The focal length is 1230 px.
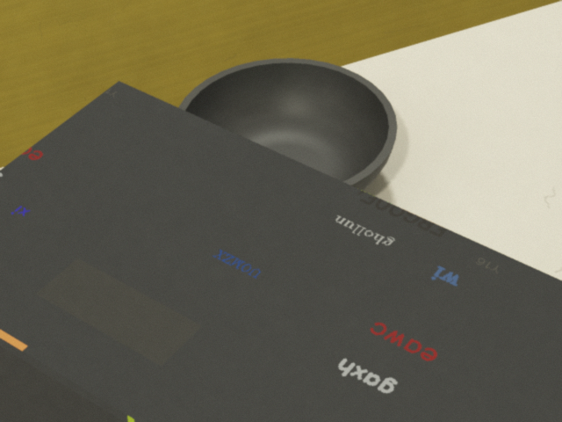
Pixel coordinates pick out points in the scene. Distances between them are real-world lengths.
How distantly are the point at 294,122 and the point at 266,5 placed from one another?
0.989 ft

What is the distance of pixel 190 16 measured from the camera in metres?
0.740

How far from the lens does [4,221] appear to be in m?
0.210

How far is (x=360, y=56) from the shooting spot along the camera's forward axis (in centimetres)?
81.9

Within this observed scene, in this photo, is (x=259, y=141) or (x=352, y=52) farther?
(x=352, y=52)

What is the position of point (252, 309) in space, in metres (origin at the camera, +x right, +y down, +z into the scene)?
(-0.004, 0.015, 0.194)

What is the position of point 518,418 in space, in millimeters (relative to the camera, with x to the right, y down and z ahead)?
(34, 30, 177)

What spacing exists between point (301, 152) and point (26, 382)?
0.914ft

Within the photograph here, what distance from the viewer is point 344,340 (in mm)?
189

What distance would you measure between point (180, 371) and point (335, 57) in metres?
0.639

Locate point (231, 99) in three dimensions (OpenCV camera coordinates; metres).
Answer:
(-0.019, -0.042, 0.468)

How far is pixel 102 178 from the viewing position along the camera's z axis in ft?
0.715

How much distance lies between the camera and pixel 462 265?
20.0 cm

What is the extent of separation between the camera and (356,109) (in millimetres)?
463

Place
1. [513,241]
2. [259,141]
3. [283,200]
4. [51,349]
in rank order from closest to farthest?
[51,349] < [283,200] < [513,241] < [259,141]

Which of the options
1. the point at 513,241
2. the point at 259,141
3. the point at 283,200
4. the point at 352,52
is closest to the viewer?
the point at 283,200

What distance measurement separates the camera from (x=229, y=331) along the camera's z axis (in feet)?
0.626

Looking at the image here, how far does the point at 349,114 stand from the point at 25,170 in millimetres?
256

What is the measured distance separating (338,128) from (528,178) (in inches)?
2.87

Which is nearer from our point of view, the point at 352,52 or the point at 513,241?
the point at 513,241

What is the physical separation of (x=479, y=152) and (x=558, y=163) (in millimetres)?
29

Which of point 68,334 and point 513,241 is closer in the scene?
point 68,334

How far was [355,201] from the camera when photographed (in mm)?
212
